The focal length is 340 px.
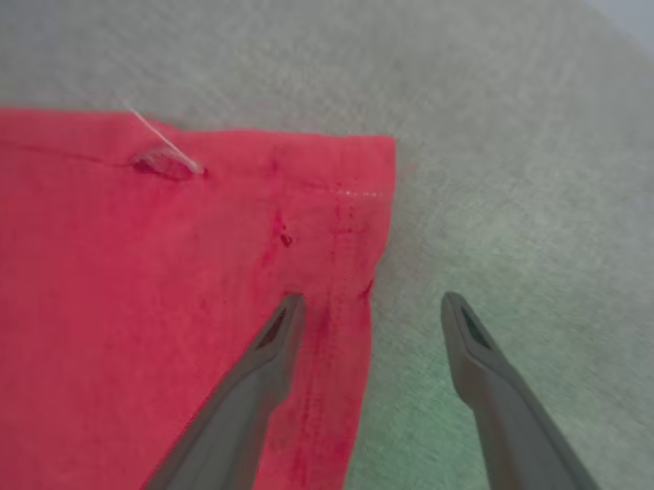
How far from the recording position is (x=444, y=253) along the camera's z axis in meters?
0.142

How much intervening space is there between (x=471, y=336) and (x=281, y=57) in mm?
140

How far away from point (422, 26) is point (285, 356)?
0.167 metres

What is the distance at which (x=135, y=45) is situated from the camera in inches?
5.87

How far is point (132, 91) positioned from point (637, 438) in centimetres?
27.2

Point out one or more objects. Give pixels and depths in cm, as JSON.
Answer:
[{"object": "garment", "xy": [134, 272], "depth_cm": 12.2}]

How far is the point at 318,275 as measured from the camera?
124 millimetres

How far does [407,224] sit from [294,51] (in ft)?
0.307

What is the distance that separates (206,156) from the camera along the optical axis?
12.7 centimetres

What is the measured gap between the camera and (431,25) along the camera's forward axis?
0.162m

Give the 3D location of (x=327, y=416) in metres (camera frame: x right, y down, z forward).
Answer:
(0.000, 0.061, 0.120)

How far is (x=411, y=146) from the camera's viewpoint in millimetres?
149

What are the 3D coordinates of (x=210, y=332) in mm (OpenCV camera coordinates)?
(-40, 30, 120)

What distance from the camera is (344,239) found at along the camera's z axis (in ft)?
0.411

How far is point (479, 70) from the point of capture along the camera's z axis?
15.9 cm
